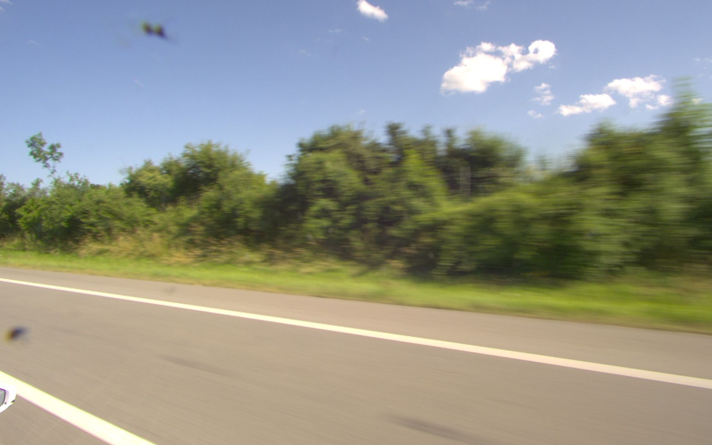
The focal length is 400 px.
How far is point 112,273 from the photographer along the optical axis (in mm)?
16257

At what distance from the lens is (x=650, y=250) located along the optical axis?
30.9 feet

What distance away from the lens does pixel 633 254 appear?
9428mm

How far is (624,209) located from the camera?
9.47m

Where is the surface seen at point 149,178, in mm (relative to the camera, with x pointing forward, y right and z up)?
(27549, -13800, 2792)

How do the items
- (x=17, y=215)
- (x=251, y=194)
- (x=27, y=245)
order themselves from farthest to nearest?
(x=17, y=215) > (x=27, y=245) > (x=251, y=194)

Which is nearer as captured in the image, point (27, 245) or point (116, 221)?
point (116, 221)

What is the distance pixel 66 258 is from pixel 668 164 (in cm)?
2872

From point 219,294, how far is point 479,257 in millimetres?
6908

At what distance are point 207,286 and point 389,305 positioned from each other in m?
6.20

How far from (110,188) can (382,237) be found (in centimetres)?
2675

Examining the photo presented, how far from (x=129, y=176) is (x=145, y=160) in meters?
1.75

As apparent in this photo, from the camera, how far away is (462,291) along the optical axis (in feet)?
33.9

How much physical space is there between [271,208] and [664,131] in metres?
13.4

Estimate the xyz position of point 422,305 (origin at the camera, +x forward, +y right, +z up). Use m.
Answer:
(8.51, 1.43, -1.70)

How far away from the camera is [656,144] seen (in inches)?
377

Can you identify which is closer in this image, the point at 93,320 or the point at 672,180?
the point at 93,320

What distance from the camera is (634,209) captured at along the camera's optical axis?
30.8 feet

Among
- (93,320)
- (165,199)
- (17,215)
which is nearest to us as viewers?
(93,320)

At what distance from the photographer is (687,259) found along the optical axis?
9004 mm

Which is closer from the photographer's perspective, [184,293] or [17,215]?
[184,293]

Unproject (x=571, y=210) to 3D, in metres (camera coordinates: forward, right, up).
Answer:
(9.80, 5.36, 0.29)

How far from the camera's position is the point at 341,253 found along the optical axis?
1485 centimetres
